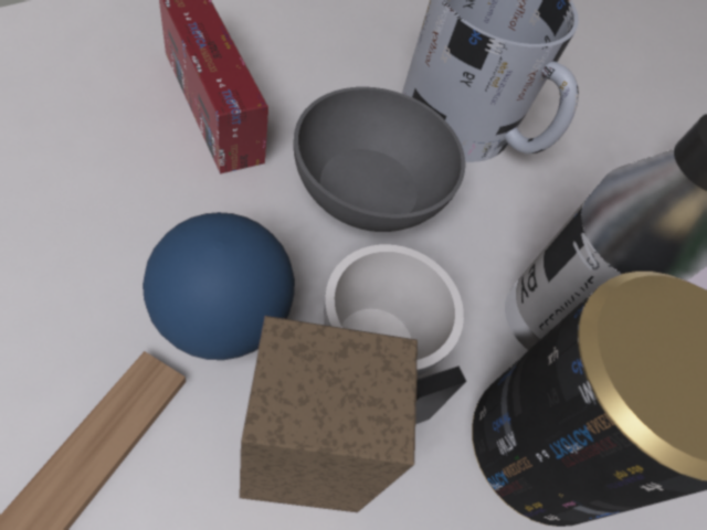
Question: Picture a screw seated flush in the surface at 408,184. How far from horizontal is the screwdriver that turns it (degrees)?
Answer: 90°

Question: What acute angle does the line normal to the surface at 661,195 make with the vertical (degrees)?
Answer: 63°

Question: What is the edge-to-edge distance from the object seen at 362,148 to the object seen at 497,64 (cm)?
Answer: 1.2 cm

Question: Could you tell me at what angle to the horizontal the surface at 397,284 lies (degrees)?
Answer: 79°

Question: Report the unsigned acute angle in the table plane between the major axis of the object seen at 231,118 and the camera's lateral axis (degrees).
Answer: 64°

